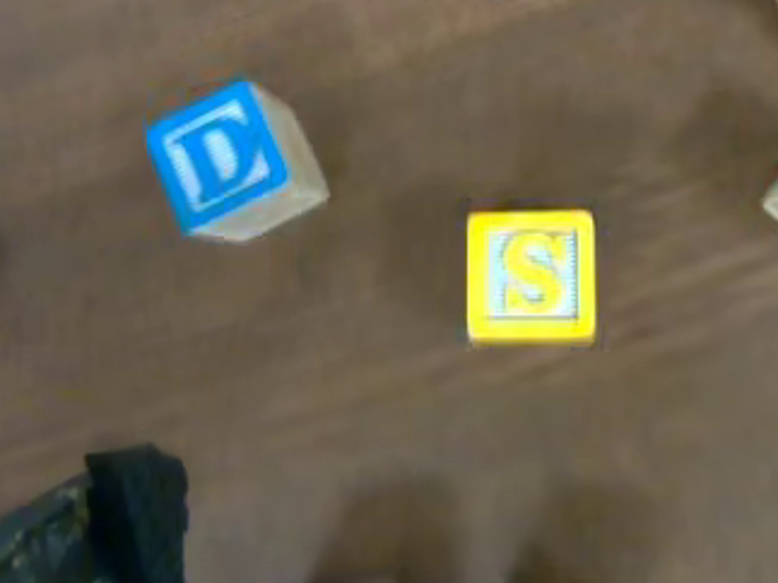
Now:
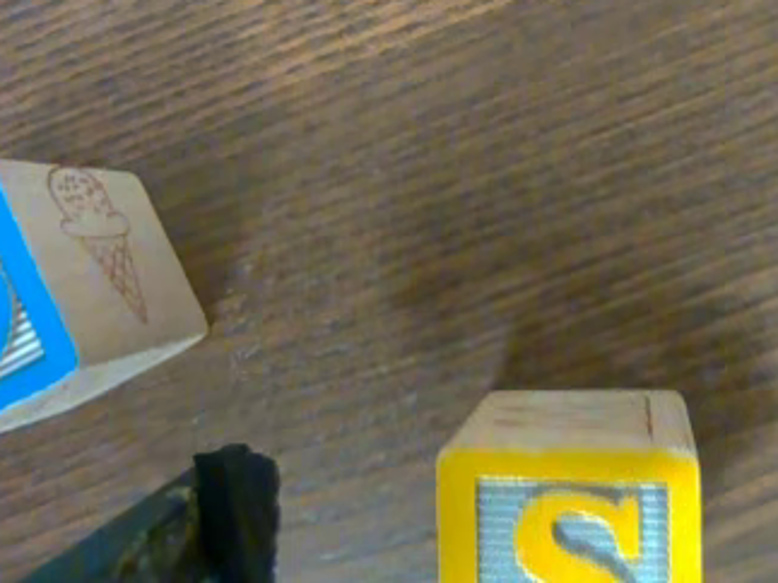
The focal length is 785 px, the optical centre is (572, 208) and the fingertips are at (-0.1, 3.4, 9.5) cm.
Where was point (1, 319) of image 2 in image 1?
[249, 158]
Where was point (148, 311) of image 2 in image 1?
[308, 173]
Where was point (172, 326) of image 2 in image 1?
[318, 185]
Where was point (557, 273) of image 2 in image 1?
[524, 164]
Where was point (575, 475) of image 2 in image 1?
[534, 226]
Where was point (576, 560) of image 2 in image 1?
[535, 266]
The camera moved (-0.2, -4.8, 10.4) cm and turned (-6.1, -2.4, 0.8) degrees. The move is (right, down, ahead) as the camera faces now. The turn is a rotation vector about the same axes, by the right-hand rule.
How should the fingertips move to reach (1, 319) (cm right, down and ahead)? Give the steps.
In image 1: (249, 158)
Lens distortion: small
Without the rotation = (249, 158) rotated by (6.1, 2.4, -0.8) degrees = (282, 79)
Disparity in x = 282 - 1 = 281 px
Pixels from centre = 282 - 572 = -290 px
Depth = (focal length · move right - pixels from centre · move ahead) / disparity = (785 · (-0.2) - (-290) · 10.4) / 281 = (-157 - (-3016)) / 281 = 2859 / 281 = 10.2 cm
Right of the camera = (x - centre x) · depth / focal length = (1 - 572) · 10.2 / 785 = -7.4 cm
Down from the camera = (y - centre y) · depth / focal length = (319 - 208) · 10.2 / 785 = 1.4 cm
From the fingertips = (right, down, depth) - fingertips = (-7.4, 1.4, 10.2) - (-0.1, 3.4, 9.5) = (-7.3, -2.0, 0.7) cm
Between the fingers? no
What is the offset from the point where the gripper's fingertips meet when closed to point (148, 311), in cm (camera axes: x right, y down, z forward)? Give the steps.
In image 1: (308, 173)
Lens distortion: small
Without the rotation = (308, 173) rotated by (6.1, 2.4, -0.8) degrees = (341, 93)
Disparity in y = 93 - 311 = -218 px
Pixels from centre = 93 - 208 = -115 px
Depth = (focal length · move down - pixels from centre · move ahead) / disparity = (785 · (-4.8) - (-115) · 10.4) / (-218) = (-3768 - (-1196)) / (-218) = -2572 / (-218) = 11.8 cm
Right of the camera = (x - centre x) · depth / focal length = (148 - 572) · 11.8 / 785 = -6.4 cm
Down from the camera = (y - centre y) · depth / focal length = (311 - 208) · 11.8 / 785 = 1.5 cm
From the fingertips = (right, down, depth) - fingertips = (-6.4, 1.5, 11.8) - (-0.1, 3.4, 9.5) = (-6.3, -1.9, 2.3) cm
Between the fingers? no
